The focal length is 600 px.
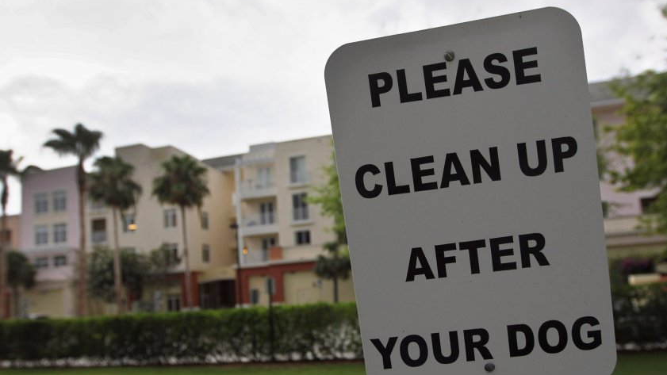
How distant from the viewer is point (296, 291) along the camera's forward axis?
41.2m

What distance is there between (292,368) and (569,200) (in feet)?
59.6

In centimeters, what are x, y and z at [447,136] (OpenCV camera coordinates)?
(25, -11, 130)

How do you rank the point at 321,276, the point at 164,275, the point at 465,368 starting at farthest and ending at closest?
the point at 164,275, the point at 321,276, the point at 465,368

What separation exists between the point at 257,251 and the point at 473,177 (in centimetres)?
4395

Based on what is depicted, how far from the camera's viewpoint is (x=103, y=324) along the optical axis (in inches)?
944

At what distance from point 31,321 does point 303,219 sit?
21.1 m

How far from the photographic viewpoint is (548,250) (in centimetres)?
124

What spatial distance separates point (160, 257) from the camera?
148 feet

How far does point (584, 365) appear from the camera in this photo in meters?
1.23

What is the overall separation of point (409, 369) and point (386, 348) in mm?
63

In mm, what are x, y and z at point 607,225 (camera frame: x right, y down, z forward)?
(14061, 1951, 30789)

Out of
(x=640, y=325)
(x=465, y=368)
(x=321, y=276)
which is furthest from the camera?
(x=321, y=276)

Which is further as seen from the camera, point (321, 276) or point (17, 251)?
point (17, 251)

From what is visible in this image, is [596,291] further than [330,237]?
No

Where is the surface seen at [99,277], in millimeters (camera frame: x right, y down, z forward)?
(-17026, 6522, 43703)

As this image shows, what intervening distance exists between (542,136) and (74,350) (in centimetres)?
2622

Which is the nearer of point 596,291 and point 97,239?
point 596,291

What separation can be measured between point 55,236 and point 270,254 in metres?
20.0

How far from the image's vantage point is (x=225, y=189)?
52900mm

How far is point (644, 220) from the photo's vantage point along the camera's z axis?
1822 centimetres

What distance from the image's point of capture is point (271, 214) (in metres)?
45.9

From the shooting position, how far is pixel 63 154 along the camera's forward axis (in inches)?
1384
